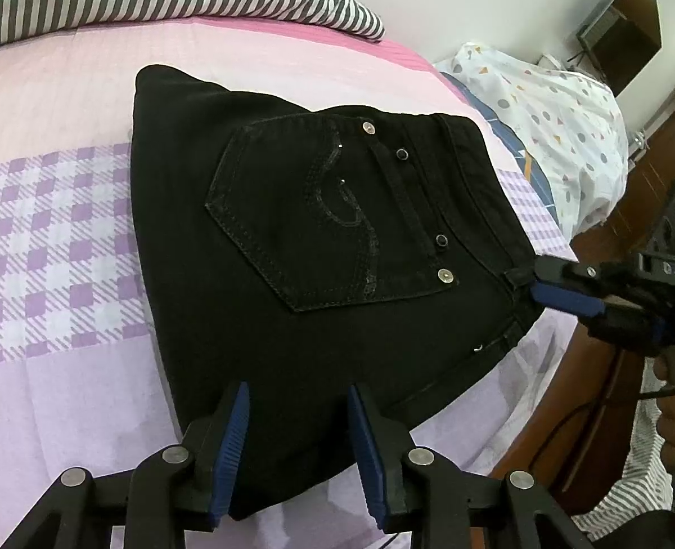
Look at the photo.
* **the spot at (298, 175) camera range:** 17 centimeters.
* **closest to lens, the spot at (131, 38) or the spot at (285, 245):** The spot at (285, 245).
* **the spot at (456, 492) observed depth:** 6 centimeters.
